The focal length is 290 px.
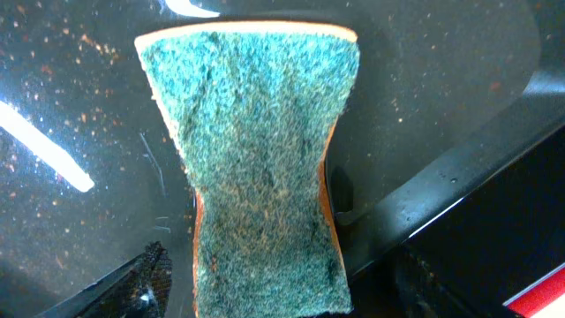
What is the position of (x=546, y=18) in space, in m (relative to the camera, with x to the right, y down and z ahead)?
(0.095, -0.051, 0.103)

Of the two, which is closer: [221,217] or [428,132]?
[221,217]

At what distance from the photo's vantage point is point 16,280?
10.8 cm

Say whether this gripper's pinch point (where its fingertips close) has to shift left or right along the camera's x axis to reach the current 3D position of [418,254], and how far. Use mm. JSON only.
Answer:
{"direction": "right", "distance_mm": 40}

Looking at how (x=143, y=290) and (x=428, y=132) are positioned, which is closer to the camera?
(x=143, y=290)

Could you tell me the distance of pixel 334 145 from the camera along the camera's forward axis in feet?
0.355

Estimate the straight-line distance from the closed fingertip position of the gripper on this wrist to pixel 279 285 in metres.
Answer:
0.008

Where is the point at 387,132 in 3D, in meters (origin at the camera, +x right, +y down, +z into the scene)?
(0.040, -0.010, 0.109)

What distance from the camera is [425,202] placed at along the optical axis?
0.399ft

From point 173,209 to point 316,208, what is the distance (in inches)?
2.14

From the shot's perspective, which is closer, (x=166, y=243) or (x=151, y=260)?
(x=151, y=260)

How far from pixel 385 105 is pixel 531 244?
68 millimetres

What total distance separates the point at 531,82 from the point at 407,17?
0.059 m

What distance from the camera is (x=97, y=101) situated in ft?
0.301

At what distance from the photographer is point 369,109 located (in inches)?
4.15

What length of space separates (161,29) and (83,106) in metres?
0.036

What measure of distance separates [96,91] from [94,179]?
0.031 metres

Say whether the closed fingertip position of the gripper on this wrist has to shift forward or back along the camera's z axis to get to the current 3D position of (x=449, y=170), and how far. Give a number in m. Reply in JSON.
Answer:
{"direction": "forward", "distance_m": 0.023}

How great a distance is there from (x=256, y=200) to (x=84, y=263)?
0.076m

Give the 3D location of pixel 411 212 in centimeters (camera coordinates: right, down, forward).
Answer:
(5.5, 2.3, 12.3)

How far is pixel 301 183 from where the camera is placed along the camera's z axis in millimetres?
91

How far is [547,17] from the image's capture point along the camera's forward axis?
10.3cm

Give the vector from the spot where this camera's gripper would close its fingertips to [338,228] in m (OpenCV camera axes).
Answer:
(0.024, -0.005, 0.025)

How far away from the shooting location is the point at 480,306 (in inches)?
2.28

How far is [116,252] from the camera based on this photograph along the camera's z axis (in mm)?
110
